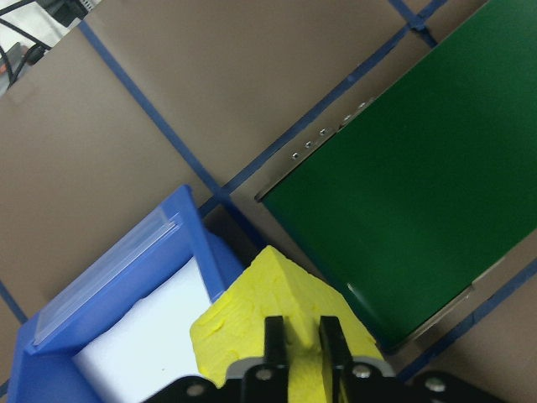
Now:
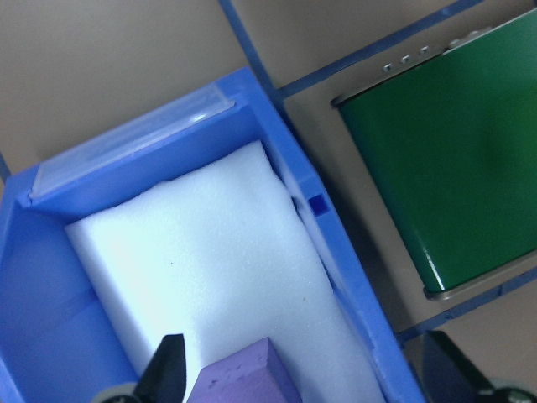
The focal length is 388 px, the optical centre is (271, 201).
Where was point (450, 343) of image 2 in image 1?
on the gripper
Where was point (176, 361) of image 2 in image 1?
on the gripper
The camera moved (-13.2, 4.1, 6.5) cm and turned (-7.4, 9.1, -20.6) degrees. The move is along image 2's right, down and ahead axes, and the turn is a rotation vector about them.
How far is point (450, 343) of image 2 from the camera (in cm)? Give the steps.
Same point in image 1: it moves with the camera, so can't triangulate
Depth by eye ≈ 12.8 cm
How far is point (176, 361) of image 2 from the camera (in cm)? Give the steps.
Same point in image 1: it moves with the camera, so can't triangulate
Depth by eye ≈ 12.9 cm
